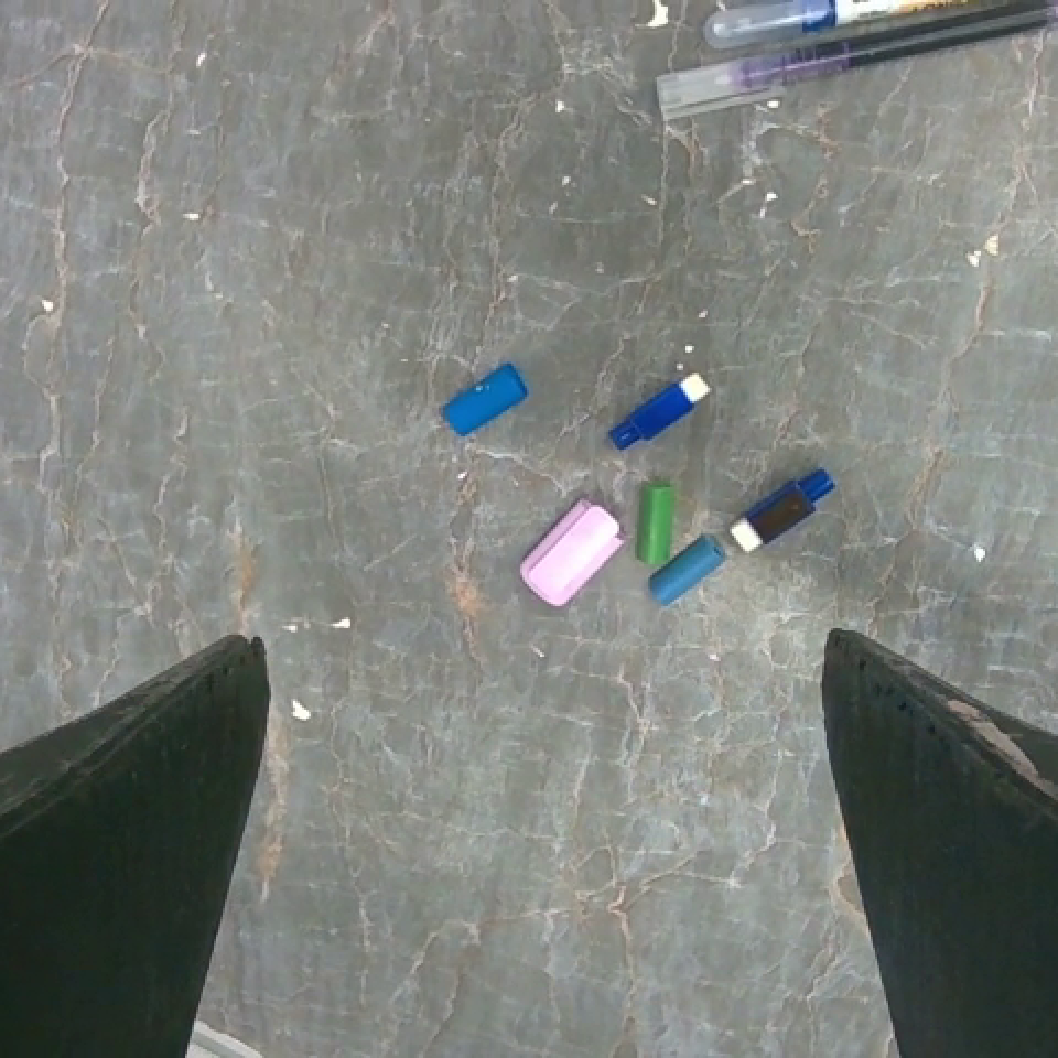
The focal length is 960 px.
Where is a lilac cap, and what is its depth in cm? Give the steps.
Position in the image: (580, 545)
Endpoints: (534, 592), (609, 514)
Size in the image = sqrt((609 - 534)^2 + (592 - 514)^2) = 108 px
Physical size: about 4.2 cm
Depth = focal length * physical size / size in the image = 960 * 4.2 / 108 = 37.3 cm
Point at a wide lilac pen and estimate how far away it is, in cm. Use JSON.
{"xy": [735, 82], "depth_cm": 33.0}
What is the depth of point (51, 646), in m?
0.440
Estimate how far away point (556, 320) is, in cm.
36.5
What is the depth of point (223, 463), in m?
0.404
